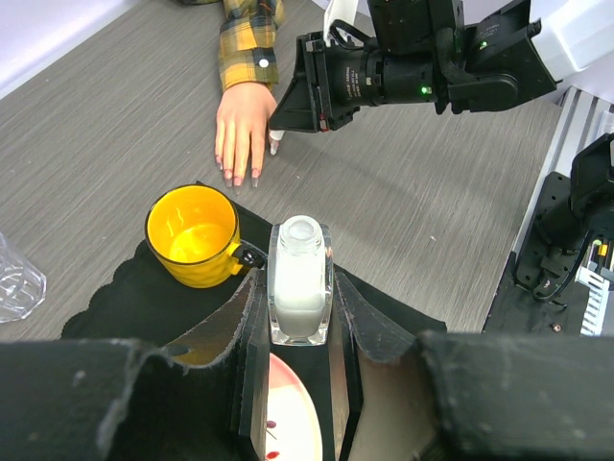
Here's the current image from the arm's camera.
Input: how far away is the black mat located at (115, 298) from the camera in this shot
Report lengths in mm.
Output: 406
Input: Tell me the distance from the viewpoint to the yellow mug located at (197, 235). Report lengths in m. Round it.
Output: 0.44
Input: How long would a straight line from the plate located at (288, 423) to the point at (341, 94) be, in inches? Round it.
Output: 13
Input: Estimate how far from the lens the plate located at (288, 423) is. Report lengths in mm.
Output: 361
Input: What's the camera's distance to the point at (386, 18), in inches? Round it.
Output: 12
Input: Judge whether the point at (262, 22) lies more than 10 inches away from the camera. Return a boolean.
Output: True
